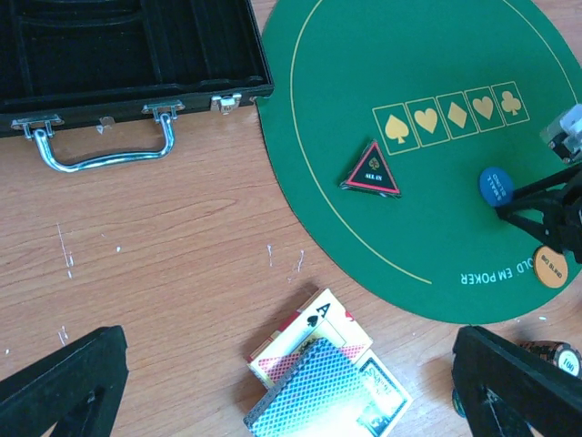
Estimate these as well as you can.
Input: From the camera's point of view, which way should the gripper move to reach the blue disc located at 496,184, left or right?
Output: Right.
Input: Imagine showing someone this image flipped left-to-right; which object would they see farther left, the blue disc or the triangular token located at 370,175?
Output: The blue disc.
